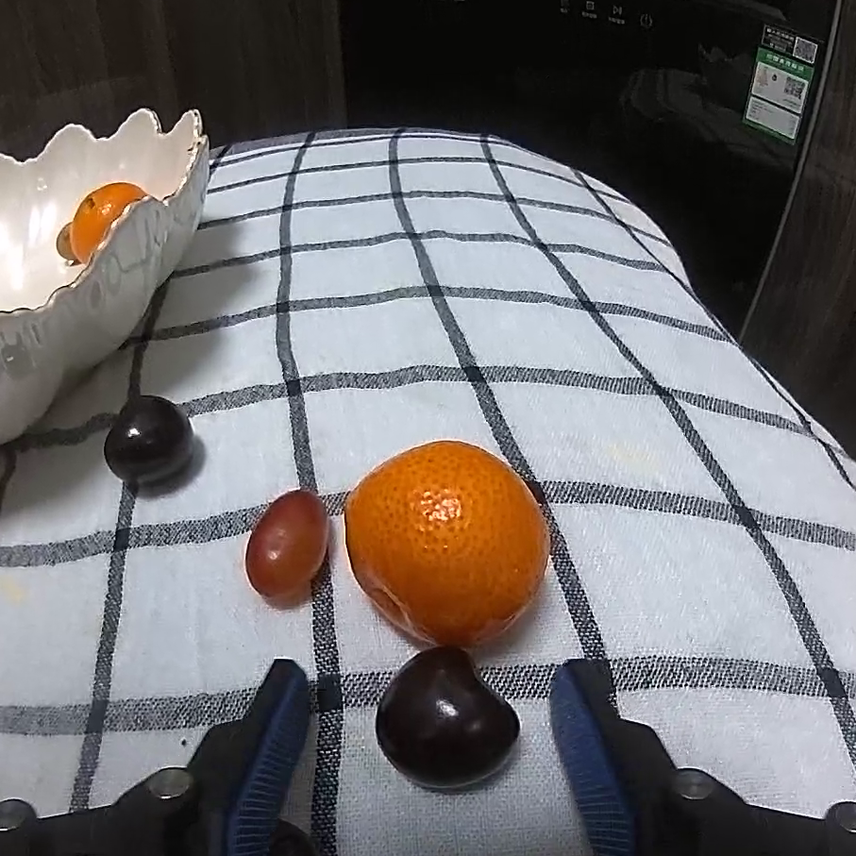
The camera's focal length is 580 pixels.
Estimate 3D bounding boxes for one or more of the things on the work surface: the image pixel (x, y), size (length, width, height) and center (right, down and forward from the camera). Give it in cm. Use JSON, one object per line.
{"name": "dark cherry", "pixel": [437, 723], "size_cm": [2.6, 2.3, 1.9], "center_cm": [0.3, 5.9, 10.2]}

